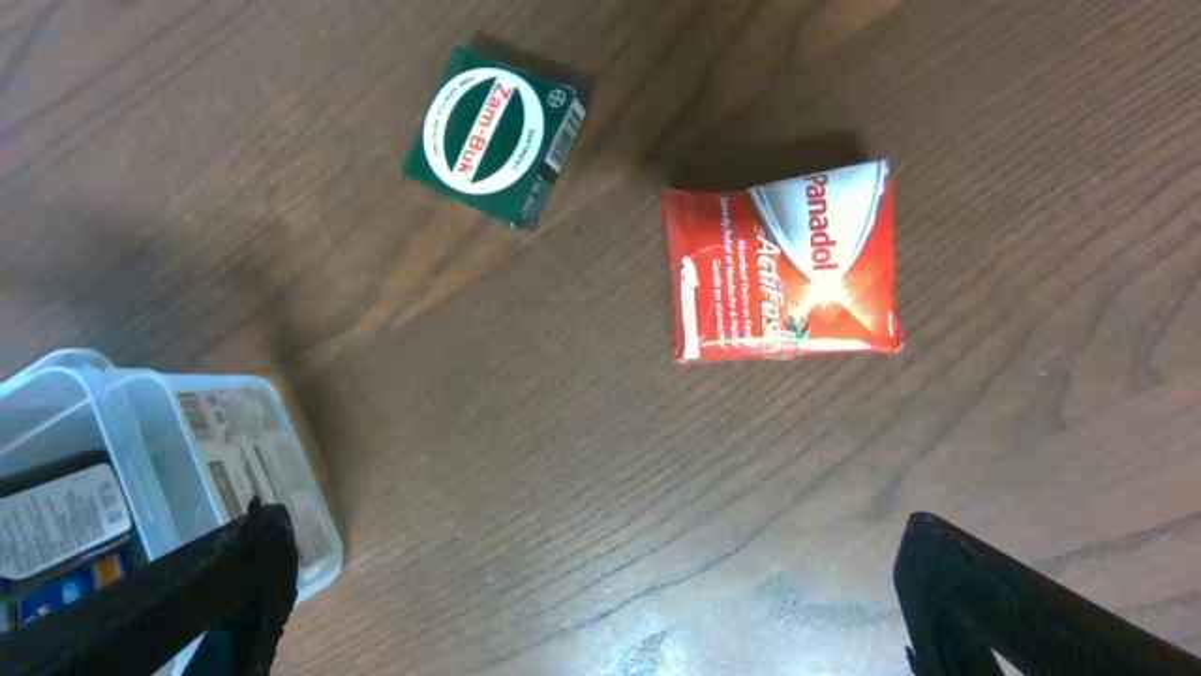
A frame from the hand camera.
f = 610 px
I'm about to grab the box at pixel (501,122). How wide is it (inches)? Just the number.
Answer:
2.5
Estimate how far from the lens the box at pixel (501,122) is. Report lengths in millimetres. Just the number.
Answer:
261
